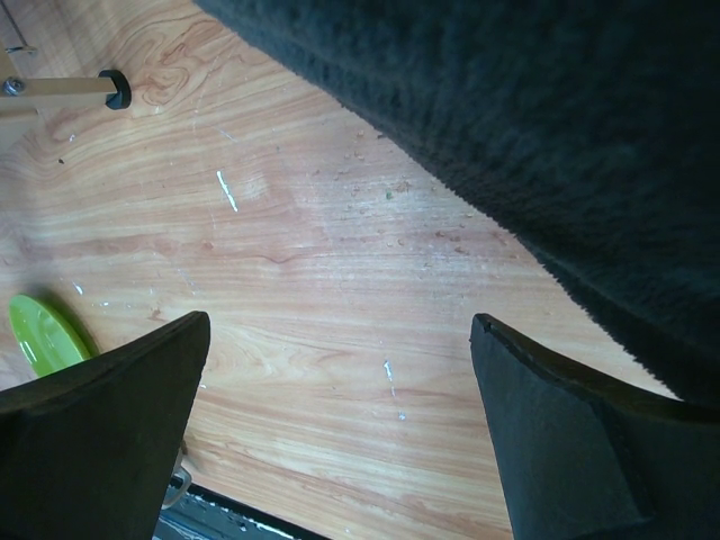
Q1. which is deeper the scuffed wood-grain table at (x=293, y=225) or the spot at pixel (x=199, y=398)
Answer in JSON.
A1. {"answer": "spot at pixel (x=199, y=398)"}

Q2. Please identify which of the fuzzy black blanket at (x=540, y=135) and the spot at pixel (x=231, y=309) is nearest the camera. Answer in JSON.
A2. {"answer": "fuzzy black blanket at (x=540, y=135)"}

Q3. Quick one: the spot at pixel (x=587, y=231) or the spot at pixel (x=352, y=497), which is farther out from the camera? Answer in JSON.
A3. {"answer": "spot at pixel (x=352, y=497)"}

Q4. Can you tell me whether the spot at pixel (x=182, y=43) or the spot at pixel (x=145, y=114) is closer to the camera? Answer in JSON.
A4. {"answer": "spot at pixel (x=182, y=43)"}

